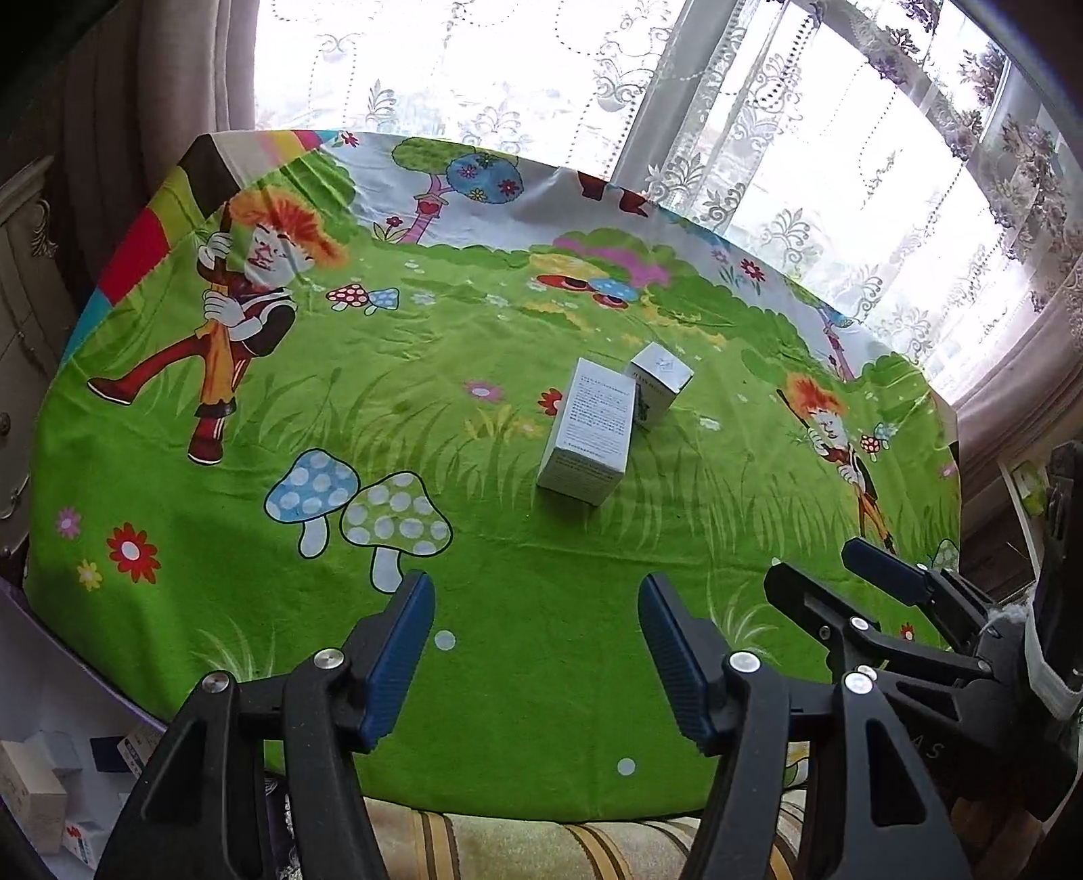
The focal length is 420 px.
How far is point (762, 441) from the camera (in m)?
0.336
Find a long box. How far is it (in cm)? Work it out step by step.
Location: (591, 434)
Edge pixels: (555, 420), (629, 447)
Size in the image = √((629 - 555)² + (447 - 420)²) = 79 px
True size ≈ 4.5 cm
Distance from the camera = focal length · true size / size in the image = 420 · 4.5 / 79 = 23.9 cm
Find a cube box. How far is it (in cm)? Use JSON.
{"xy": [658, 381], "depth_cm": 26.7}
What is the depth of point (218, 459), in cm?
19.4
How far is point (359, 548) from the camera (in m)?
0.194
